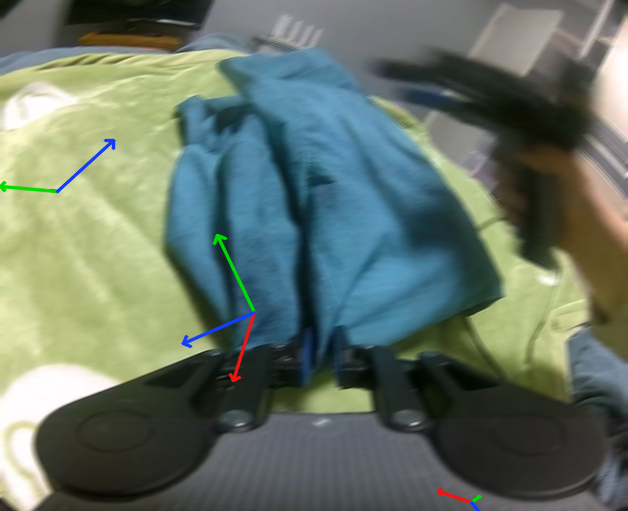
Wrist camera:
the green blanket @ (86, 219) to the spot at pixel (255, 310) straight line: 148 mm
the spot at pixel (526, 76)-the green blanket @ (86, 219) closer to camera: The green blanket @ (86, 219)
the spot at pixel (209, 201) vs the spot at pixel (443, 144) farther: The spot at pixel (443, 144)
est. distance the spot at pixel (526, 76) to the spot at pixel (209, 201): 2672 mm
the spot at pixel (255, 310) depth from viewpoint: 158 mm
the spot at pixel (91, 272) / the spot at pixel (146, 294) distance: 42 mm
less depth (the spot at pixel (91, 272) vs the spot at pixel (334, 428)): The spot at pixel (334, 428)
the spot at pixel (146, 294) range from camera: 164 mm
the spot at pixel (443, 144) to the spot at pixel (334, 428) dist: 2960 mm
